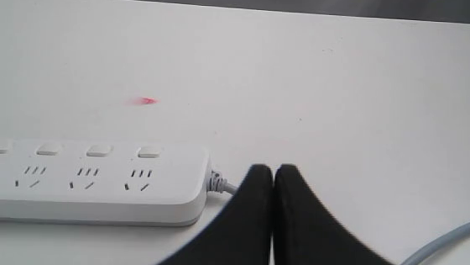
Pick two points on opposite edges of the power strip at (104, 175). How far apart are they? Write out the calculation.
Actual span ≈ 6.9 cm
Edge pixels: (103, 223), (106, 142)
Apparent span = √((106 - 103)² + (223 - 142)²) = 81 px
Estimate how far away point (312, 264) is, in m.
0.07
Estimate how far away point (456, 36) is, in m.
0.61
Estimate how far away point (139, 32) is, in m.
0.61
